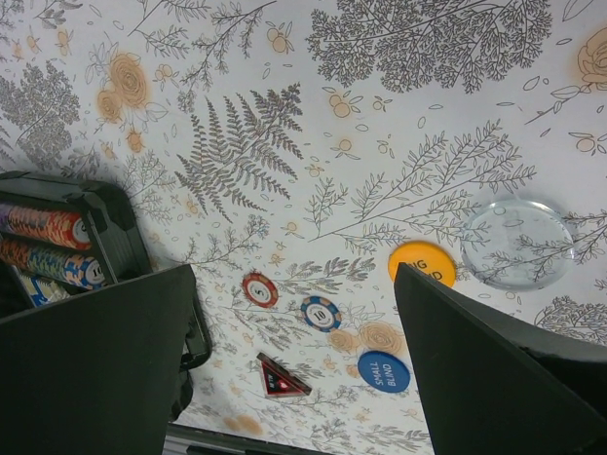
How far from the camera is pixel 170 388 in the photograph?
123 mm

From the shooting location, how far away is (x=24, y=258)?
0.430m

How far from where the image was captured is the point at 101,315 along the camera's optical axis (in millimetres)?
91

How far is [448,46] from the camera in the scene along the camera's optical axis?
211 mm

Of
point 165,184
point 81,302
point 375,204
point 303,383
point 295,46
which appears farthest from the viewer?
point 303,383

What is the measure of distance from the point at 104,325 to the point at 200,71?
24.6cm

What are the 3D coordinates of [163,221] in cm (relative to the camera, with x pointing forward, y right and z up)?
(39.5, -14.6, 0.6)

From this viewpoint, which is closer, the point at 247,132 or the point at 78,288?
the point at 247,132

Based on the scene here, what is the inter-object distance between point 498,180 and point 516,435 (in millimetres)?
189

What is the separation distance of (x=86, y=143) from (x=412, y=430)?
44.2 centimetres

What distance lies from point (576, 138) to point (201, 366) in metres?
0.476

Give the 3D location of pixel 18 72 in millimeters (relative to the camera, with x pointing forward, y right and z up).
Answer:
(385, -293, 159)

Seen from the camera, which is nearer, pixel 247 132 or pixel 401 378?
pixel 247 132

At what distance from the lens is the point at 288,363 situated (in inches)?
16.39

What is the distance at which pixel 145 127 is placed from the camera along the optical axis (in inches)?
13.48

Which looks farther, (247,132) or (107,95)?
(107,95)

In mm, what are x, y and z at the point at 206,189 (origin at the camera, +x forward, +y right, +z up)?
(346, -88, 34)

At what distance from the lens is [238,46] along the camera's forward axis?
266 mm

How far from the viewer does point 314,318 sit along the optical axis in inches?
14.17

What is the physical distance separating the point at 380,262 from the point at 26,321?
255 mm

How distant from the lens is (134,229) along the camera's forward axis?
0.408 metres

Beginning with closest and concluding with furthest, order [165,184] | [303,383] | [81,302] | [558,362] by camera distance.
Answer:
[558,362], [81,302], [165,184], [303,383]

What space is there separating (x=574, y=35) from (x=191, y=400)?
55.7 cm
